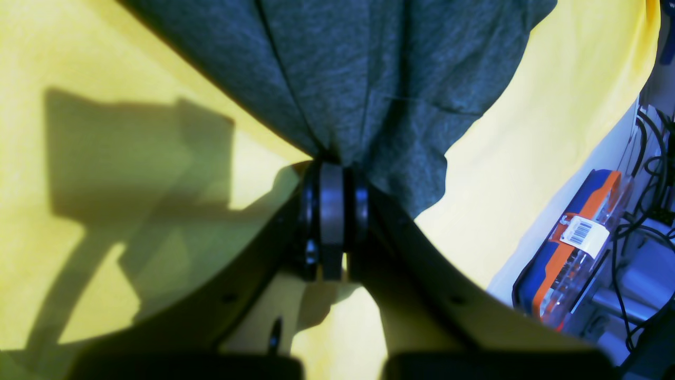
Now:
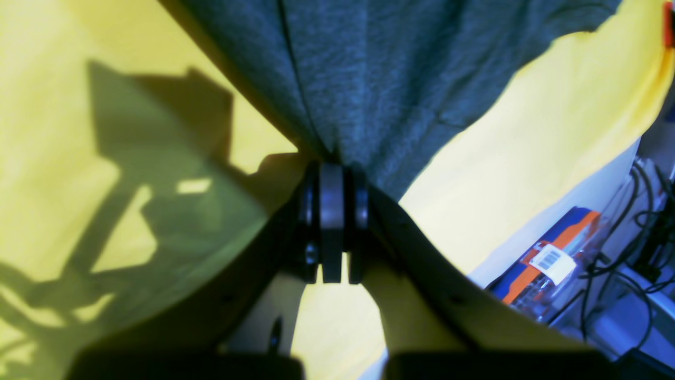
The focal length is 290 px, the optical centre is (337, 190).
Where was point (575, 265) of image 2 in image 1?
[608, 233]
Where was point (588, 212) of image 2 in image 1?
[609, 173]
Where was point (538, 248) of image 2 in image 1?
[565, 222]
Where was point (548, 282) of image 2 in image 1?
[585, 256]
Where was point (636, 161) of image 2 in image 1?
[639, 110]
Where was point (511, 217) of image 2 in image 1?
[535, 197]
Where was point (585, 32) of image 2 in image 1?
out of view
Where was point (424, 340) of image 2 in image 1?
on the gripper
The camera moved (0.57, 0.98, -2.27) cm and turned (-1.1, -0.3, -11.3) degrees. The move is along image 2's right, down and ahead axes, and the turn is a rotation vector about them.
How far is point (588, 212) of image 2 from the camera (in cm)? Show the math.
Same point in image 1: (609, 173)
Lens distortion: small
With the camera's turn undone = (609, 173) rotated by (1.1, 0.3, 11.3) degrees = (610, 221)
Parallax in x = 610 - 588 = 22 px
Pixels from centre = 610 - 337 = 273 px
Depth = (focal length * move right - pixels from centre * move ahead) / parallax = (290 * 0.57 - 273 * (-2.27)) / 22 = (165.3 - (-619.71)) / 22 = 785.01 / 22 = 35.7 cm
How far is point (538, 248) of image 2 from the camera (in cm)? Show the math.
Same point in image 1: (565, 222)
Lens distortion: small
With the camera's turn undone = (565, 222) rotated by (1.1, 0.3, 11.3) degrees = (557, 261)
Parallax in x = 557 - 538 = 19 px
Pixels from centre = 557 - 337 = 220 px
Depth = (focal length * move right - pixels from centre * move ahead) / parallax = (290 * 0.57 - 220 * (-2.27)) / 19 = (165.3 - (-499.4)) / 19 = 664.7 / 19 = 35.0 cm
